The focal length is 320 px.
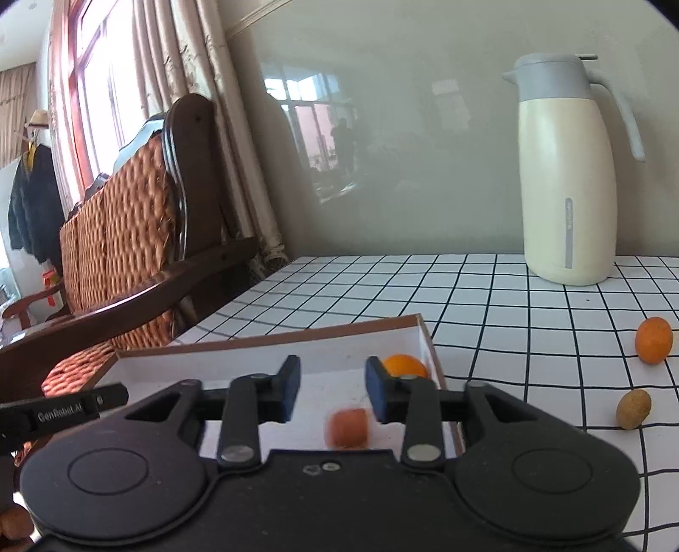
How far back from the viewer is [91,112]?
1.211 m

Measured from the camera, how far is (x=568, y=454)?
0.152ft

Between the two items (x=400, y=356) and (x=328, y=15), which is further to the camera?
(x=328, y=15)

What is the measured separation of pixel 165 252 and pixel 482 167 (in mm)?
578

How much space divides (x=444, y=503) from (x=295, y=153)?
62.2 centimetres

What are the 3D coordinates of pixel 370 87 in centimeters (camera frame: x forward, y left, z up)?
(44.9, -6.2, 33.4)

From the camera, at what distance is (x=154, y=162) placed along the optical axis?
54.1 cm

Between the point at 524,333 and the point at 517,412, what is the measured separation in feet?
0.731

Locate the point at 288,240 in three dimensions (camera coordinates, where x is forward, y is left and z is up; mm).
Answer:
(681, 98, 103)

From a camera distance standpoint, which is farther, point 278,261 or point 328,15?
point 278,261

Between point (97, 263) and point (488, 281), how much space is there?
1122 mm

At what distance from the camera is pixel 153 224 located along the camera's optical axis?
22.16 inches

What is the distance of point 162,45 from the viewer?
514mm

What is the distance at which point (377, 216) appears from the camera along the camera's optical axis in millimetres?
549

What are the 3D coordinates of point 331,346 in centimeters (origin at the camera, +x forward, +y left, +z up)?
(26.0, 0.1, -4.8)

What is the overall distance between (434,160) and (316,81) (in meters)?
0.261

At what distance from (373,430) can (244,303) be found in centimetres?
32.8

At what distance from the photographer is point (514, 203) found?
41.2 cm

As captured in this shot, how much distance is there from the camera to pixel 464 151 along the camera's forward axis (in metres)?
0.422

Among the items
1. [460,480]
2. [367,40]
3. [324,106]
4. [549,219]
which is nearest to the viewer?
[460,480]

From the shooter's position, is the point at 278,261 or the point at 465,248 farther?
the point at 278,261

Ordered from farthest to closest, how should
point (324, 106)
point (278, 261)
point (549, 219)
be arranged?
point (278, 261) > point (324, 106) > point (549, 219)

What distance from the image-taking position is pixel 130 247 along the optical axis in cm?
64.7
